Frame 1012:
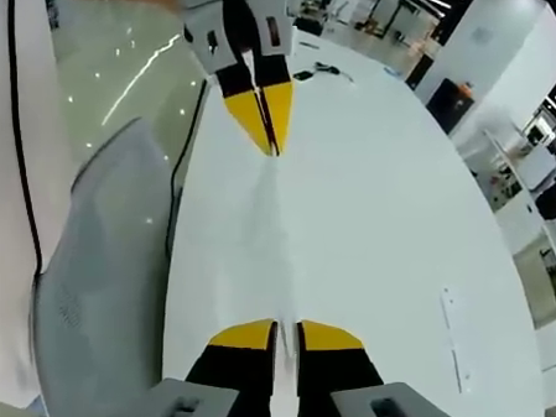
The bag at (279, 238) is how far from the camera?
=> It's roughly 46.2 centimetres from the lens.
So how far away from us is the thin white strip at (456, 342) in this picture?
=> I'd say 43.5 centimetres.
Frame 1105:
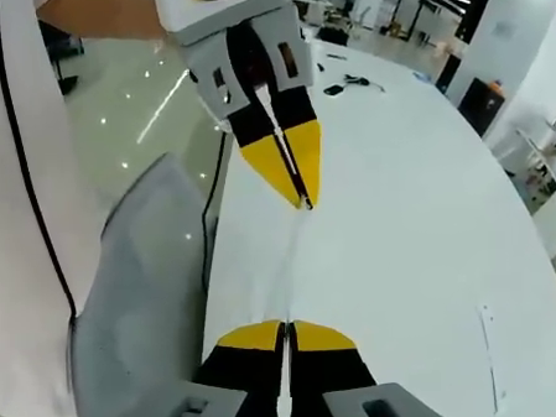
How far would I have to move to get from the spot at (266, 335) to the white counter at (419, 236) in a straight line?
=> It's about 54.7 centimetres.
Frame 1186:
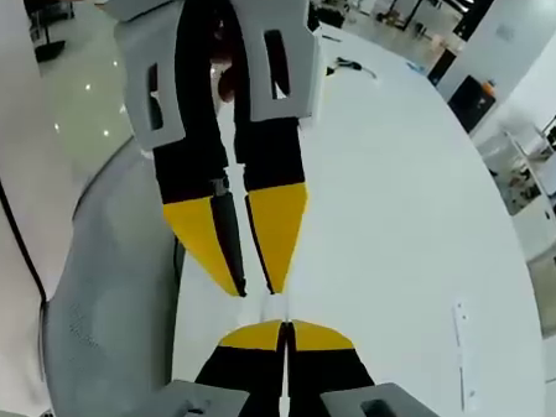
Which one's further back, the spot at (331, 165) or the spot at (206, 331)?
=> The spot at (331, 165).
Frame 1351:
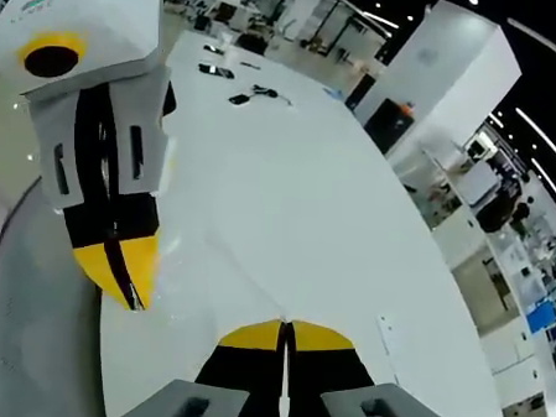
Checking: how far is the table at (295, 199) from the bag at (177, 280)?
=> That's roughly 39.7 centimetres.
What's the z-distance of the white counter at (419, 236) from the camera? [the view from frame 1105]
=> Estimated at 53.1 centimetres.
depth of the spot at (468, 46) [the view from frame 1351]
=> The camera is 183.3 centimetres from the spot at (468, 46).
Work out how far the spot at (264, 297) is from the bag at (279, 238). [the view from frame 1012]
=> ~11.5 centimetres
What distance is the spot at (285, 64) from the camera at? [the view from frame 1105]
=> It's 14.1 centimetres away.
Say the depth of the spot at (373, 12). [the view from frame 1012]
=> Roughly 443.3 centimetres.
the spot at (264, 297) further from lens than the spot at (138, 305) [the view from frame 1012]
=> yes
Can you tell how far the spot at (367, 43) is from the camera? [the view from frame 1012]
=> That's 456.4 centimetres.
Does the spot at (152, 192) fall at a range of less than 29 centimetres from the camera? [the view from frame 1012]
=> no
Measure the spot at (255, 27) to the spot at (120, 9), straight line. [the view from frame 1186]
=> I'd say 5.6 centimetres.
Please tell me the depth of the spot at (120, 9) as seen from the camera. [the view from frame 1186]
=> I'd say 6.4 centimetres.
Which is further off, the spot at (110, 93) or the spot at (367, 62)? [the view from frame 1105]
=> The spot at (110, 93) is further.
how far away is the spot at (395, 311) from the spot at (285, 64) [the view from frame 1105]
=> ~43.7 centimetres
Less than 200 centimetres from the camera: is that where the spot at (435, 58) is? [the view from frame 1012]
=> no
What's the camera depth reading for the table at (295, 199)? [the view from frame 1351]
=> About 70.4 centimetres from the camera.
